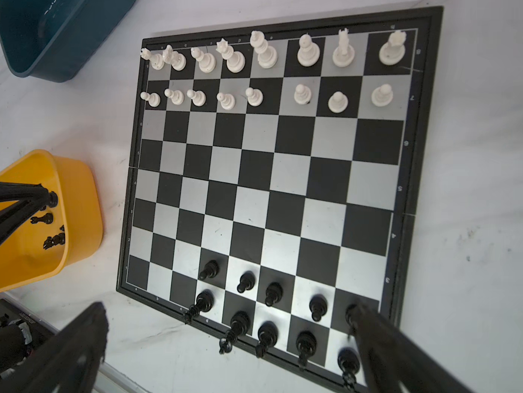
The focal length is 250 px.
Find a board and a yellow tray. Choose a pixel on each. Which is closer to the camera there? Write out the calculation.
Board: at (278, 188), depth ≈ 25.3 cm
Yellow tray: at (20, 264), depth ≈ 45.4 cm
Comparison: 25.3 < 45.4
Closer: board
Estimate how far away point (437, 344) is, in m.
0.214
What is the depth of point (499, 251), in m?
0.200
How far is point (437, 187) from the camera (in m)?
0.217
